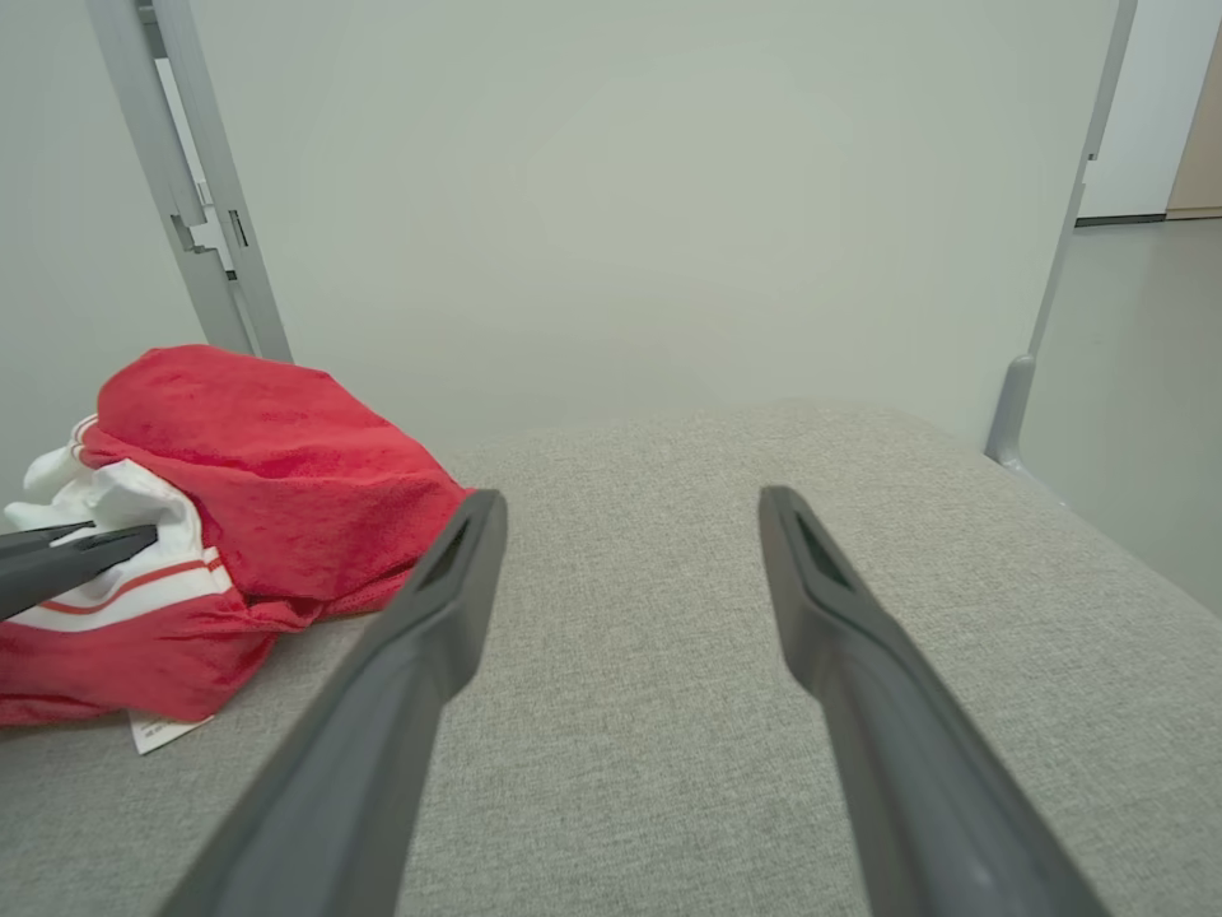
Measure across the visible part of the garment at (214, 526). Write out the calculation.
True size: about 17.5 cm
Edge pixels: (68, 722), (329, 375)
Apparent size = sqrt((329 - 68)^2 + (722 - 375)^2) = 434 px
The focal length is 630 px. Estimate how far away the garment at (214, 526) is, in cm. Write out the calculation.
Distance from the camera = focal length * true size / apparent size = 630 * 17.5 / 434 = 25.4 cm
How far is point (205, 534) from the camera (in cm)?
24.3
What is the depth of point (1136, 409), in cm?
148.0
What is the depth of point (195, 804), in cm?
21.1
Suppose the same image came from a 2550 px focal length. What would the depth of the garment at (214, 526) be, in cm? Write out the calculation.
Distance from the camera = focal length * true size / apparent size = 2550 * 17.5 / 434 = 102.8 cm
